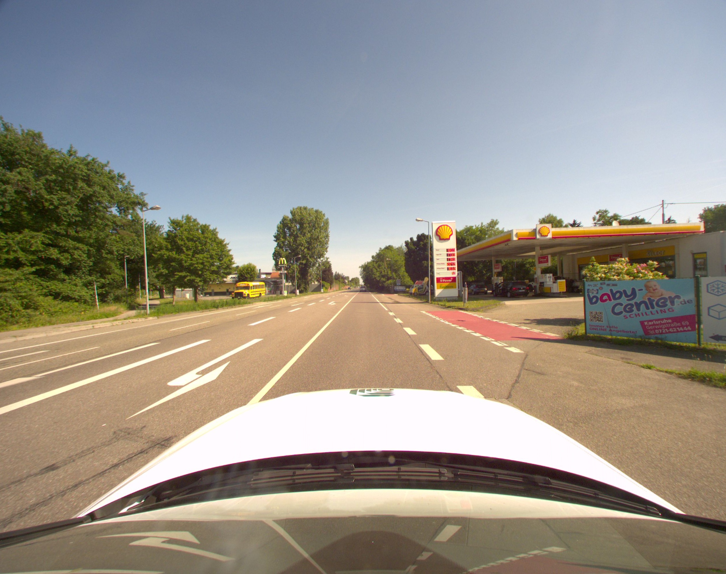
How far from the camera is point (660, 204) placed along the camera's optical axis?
33.6 meters

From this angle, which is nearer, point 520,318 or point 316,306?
point 520,318

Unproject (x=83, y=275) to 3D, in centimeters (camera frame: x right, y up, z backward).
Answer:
(-2526, 88, -2408)

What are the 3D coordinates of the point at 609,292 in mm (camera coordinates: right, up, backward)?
(6220, -186, -7015)

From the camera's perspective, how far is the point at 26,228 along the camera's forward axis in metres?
20.2

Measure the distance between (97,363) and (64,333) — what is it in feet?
34.8

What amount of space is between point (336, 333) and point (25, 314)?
1913 cm

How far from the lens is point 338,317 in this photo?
531 inches

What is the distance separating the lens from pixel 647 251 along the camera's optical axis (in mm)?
25758

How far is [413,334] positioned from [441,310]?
338 inches

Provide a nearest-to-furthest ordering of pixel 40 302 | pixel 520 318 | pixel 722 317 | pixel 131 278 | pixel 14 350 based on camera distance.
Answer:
1. pixel 722 317
2. pixel 14 350
3. pixel 520 318
4. pixel 40 302
5. pixel 131 278

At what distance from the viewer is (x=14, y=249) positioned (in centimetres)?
1810

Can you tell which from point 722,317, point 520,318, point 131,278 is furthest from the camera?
point 131,278

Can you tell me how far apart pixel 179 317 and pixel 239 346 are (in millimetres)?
14206

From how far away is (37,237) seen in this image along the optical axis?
1882 centimetres

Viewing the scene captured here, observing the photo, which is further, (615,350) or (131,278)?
(131,278)

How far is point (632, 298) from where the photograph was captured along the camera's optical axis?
668 cm

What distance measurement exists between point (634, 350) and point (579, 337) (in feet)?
4.71

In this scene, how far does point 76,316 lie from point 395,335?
22148 mm

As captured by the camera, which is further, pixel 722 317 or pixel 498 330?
pixel 498 330

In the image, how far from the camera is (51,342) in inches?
384

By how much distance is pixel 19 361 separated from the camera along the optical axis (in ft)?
21.3

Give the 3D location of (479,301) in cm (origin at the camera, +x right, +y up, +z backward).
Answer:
(877, -126, -2144)
